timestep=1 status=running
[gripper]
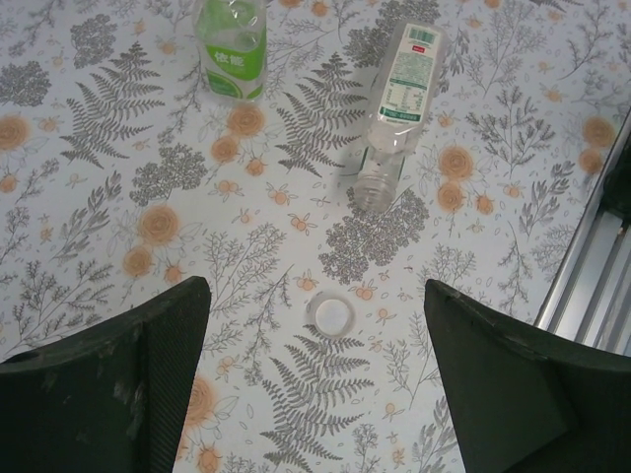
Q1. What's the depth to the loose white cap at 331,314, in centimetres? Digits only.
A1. 38.1

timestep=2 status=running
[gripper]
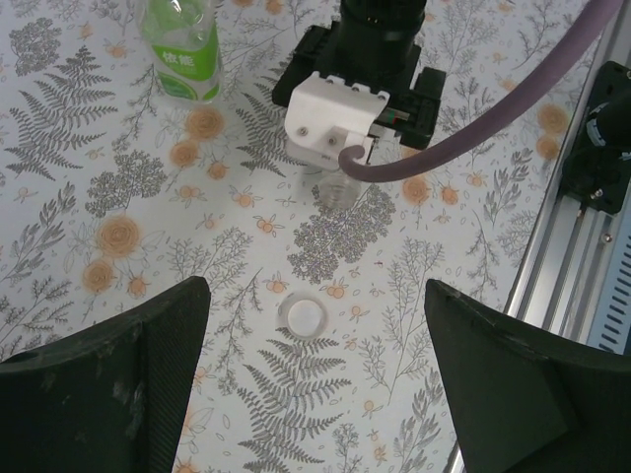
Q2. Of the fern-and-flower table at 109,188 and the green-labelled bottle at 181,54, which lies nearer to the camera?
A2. green-labelled bottle

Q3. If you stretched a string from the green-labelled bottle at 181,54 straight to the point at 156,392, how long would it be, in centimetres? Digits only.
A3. 30.9

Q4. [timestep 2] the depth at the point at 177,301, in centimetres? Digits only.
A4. 11.9

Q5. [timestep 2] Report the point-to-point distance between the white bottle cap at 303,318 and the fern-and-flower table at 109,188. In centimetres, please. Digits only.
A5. 23.6

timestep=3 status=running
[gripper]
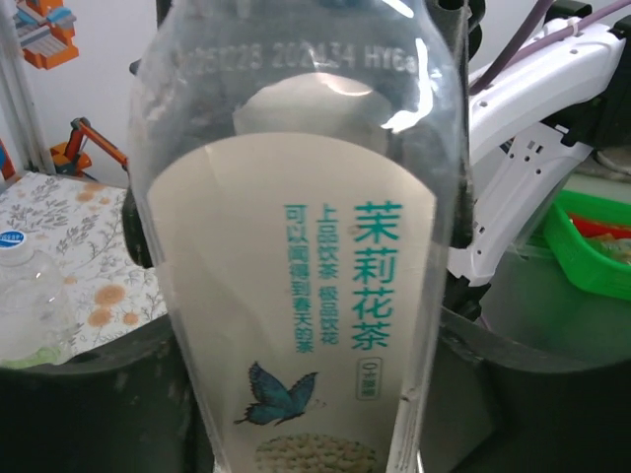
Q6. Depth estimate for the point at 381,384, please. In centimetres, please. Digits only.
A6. 7.5

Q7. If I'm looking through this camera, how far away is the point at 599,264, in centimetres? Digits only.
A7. 70.2

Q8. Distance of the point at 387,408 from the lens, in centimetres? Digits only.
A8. 7.9

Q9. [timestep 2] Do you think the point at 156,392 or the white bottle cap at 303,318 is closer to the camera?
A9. point at 156,392

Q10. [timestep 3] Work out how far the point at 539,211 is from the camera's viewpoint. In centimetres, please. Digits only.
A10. 43.9

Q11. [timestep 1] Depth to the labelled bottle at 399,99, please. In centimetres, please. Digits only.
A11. 37.9

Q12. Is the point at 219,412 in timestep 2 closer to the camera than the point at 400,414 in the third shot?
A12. no

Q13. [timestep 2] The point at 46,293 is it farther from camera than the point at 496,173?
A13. no

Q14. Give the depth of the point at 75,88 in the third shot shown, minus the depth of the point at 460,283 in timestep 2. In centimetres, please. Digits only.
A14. 30.2

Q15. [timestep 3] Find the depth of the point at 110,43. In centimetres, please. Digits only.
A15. 65.1

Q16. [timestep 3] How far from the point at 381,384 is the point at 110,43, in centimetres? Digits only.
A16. 76.7

